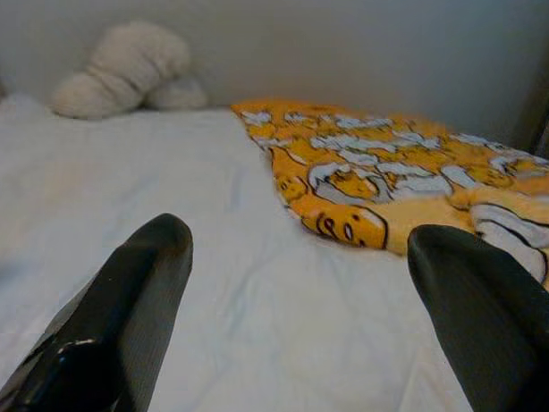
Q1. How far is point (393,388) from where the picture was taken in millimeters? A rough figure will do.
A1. ~319 millimeters.

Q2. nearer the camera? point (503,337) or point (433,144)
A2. Point (503,337).

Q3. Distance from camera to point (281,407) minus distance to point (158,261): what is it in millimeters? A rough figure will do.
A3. ~219 millimeters.

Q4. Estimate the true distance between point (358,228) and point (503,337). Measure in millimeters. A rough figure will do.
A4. ~440 millimeters.

